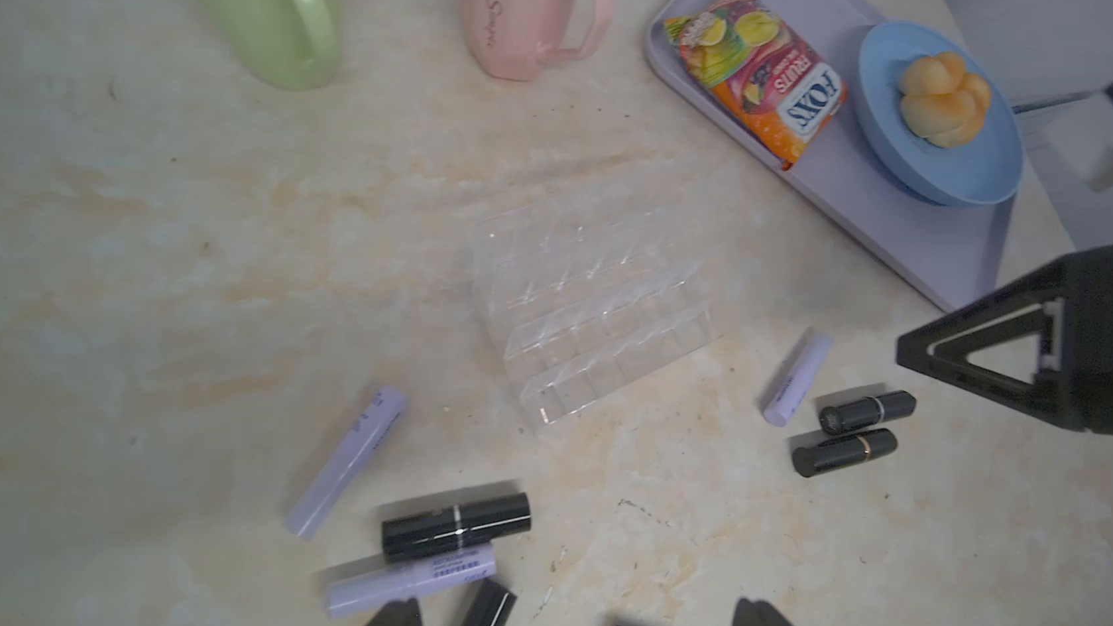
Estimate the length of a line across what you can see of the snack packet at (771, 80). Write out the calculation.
Real span ~ 12.8 cm
Edges: (703, 12), (819, 129)
Span in pixels = sqrt((819 - 703)**2 + (129 - 12)**2) = 165 px
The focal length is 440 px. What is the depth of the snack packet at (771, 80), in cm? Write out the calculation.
Depth = focal length * real span / span in pixels = 440 * 12.8 / 165 = 34.1 cm
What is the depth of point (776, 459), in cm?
30.5
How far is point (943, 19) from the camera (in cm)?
52.6
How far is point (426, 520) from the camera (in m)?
0.23
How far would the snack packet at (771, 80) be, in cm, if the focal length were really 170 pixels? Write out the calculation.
Depth = focal length * real span / span in pixels = 170 * 12.8 / 165 = 13.2 cm
